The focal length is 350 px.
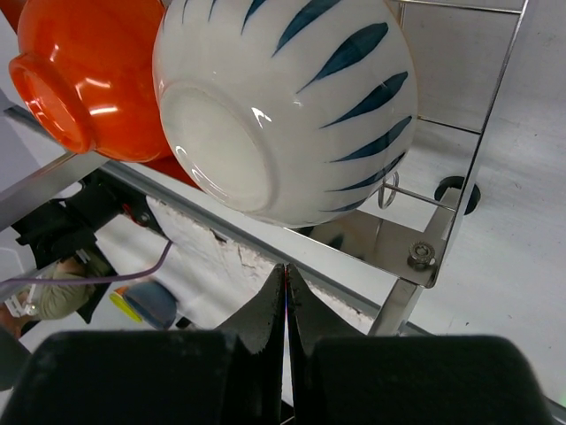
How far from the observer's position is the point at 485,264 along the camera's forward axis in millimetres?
220

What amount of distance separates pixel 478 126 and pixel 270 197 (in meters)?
0.115

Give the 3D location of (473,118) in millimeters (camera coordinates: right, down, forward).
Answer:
(89, -48, 167)

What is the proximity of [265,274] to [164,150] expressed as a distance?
9.75 inches

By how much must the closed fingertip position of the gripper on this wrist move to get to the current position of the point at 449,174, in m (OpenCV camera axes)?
(0.091, -0.042, 0.045)

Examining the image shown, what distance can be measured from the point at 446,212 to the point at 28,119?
70.3 centimetres

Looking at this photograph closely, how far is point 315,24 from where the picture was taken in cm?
9.6

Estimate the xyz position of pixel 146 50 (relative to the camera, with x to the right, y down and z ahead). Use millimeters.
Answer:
(-70, -82, 168)

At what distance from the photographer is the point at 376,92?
0.106 meters

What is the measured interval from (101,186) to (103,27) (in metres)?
0.417

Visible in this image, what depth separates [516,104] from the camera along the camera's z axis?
0.152 metres

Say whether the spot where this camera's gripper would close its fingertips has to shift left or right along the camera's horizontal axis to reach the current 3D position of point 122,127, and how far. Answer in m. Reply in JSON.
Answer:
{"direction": "left", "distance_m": 0.084}

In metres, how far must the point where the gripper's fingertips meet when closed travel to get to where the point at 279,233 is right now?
0.198

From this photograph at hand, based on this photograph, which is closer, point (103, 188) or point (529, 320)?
point (529, 320)

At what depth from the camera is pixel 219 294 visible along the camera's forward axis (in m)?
0.597

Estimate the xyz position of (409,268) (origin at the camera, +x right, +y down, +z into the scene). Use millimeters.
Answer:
(53, 22, 154)

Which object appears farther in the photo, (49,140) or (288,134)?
(49,140)

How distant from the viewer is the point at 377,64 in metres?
0.104

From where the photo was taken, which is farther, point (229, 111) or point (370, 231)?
point (370, 231)

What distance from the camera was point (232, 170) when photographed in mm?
126

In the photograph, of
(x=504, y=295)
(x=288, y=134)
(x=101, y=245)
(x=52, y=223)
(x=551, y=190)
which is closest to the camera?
(x=288, y=134)

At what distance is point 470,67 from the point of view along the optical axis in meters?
0.154

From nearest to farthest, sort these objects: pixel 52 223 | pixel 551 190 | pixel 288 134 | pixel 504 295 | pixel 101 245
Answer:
1. pixel 288 134
2. pixel 551 190
3. pixel 504 295
4. pixel 52 223
5. pixel 101 245

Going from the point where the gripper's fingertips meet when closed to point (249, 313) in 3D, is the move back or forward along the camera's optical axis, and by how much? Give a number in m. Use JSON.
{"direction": "back", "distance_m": 0.058}

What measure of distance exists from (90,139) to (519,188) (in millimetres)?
221

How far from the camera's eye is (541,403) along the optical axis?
1.20 inches

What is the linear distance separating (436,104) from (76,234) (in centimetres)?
49.3
